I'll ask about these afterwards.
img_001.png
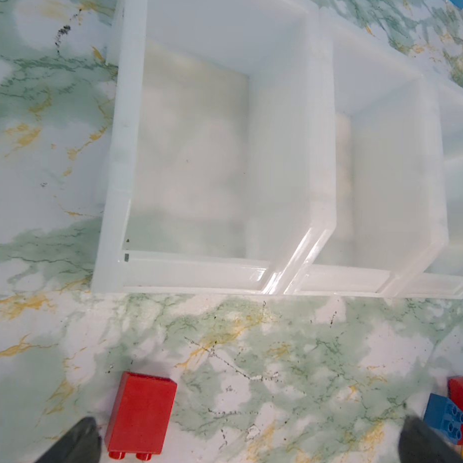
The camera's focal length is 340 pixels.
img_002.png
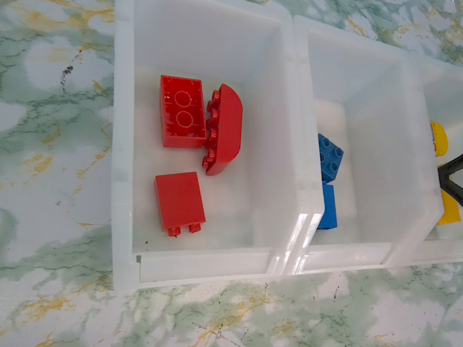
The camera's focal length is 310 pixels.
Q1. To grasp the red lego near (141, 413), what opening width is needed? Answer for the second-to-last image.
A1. I'd say 0.034 meters.

